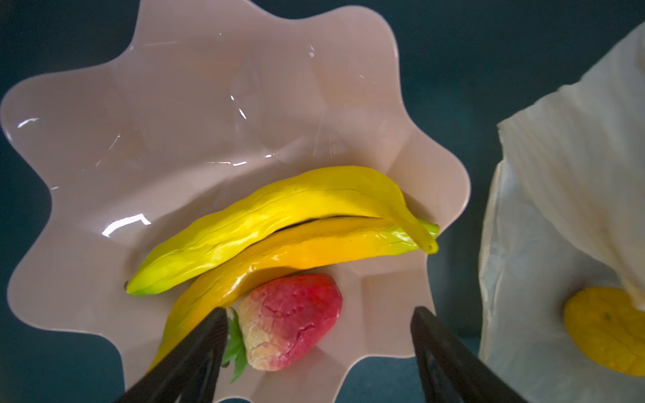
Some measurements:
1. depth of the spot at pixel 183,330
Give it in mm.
142 millimeters
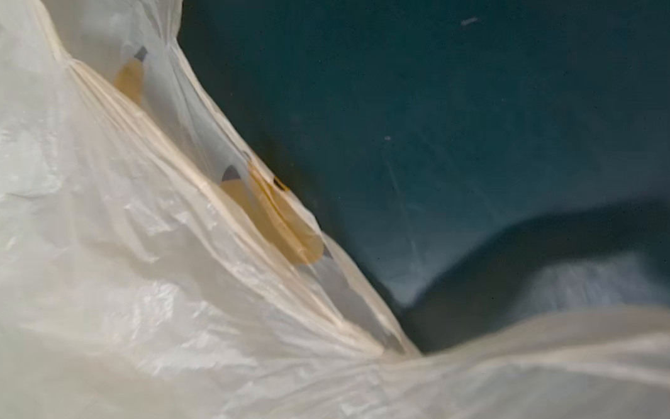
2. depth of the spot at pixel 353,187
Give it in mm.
197 millimeters
